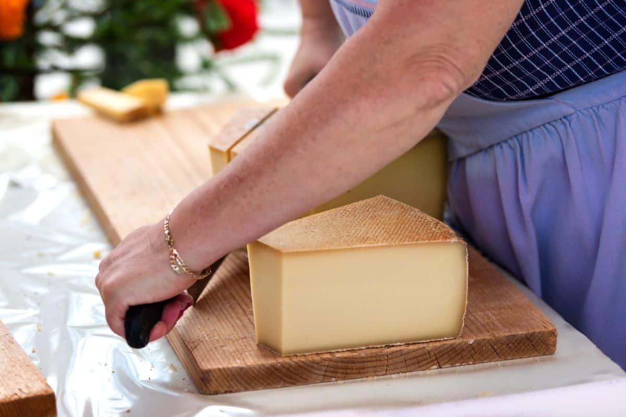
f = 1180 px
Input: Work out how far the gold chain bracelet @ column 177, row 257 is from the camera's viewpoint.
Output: 108.1cm.
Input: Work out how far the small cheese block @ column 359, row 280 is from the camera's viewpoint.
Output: 112.4cm.
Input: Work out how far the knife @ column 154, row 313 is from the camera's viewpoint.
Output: 111.6cm.
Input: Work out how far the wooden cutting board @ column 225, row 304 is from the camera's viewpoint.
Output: 123.4cm.
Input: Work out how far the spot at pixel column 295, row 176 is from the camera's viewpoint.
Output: 103.0cm.
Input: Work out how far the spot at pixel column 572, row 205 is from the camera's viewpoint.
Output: 127.4cm.
